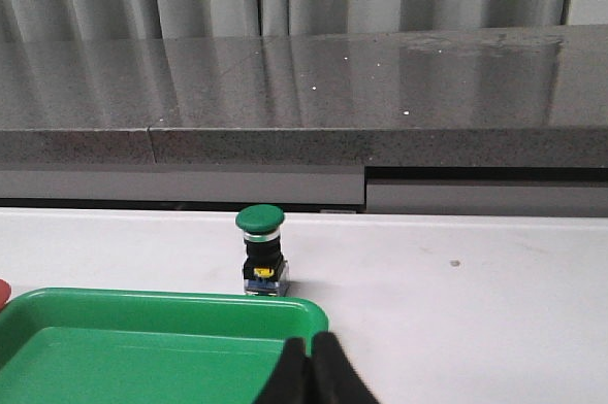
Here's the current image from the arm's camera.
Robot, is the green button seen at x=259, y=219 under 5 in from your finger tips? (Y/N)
N
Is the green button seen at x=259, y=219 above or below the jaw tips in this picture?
above
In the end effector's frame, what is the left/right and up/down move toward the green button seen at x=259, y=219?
left 1.6 in and down 2.1 in
